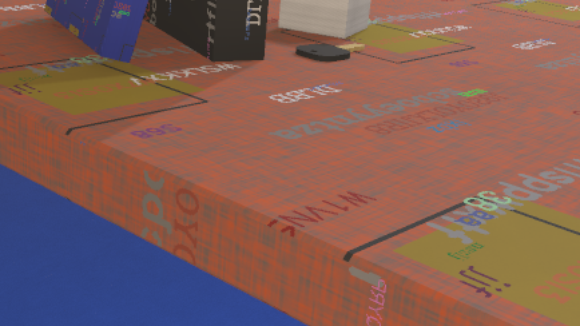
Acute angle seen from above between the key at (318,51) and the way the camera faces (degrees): 42
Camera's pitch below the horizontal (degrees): 20
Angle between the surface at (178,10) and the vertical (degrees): 0
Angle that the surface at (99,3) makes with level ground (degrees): 75
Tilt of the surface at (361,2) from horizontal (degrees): 90
